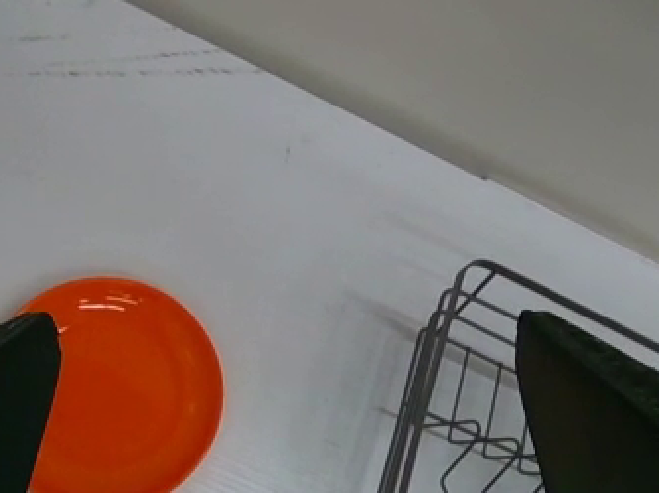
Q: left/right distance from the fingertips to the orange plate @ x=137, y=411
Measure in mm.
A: 108 mm left to line up with the orange plate.
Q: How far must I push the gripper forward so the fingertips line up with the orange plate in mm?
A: About 153 mm along the axis.
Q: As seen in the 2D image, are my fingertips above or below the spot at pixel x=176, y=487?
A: The fingertips appear above the spot at pixel x=176, y=487 in the 2D image.
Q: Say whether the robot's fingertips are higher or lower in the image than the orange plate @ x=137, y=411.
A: In the image, the robot's fingertips appear higher than the orange plate @ x=137, y=411.
